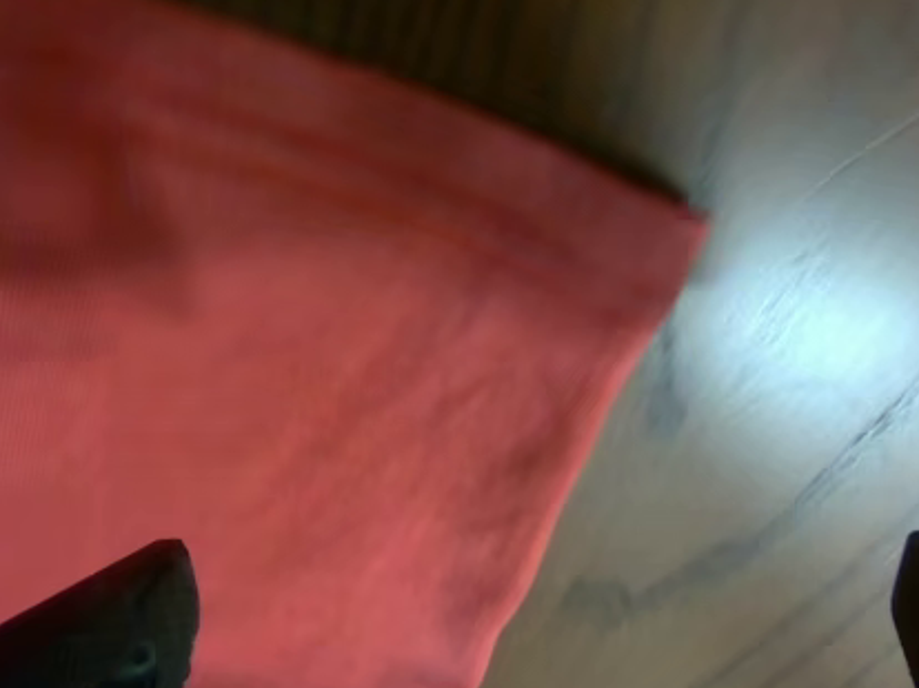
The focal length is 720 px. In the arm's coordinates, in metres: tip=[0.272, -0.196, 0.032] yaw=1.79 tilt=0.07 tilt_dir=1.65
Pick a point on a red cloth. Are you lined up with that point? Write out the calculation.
Red cloth: pixel (251, 305)
Where the gripper would land: (523, 417)
Error right in the picture ≈ -0.047 m
Error up in the picture ≈ 0.025 m
Picture right, in the arm's axes = (cos(yaw), sin(yaw)) = (cos(1.79), sin(1.79)) = (-0.217, 0.976)
Picture up, in the arm's axes = (-sin(yaw), cos(yaw)) = (-0.976, -0.217)
Move = error right * picture right + error up * picture up = -0.047 * (-0.217, 0.976) + 0.025 * (-0.976, -0.217) = (-0.014, -0.051) m
New position = tip + move = (0.272, -0.196) + (-0.014, -0.051) = (0.258, -0.247) m
Length of the move = sqrt((-0.014)^2 + (-0.051)^2) = 0.053 m
Lined up (within 0.02 m)? 0.053 >= 0.02, so no
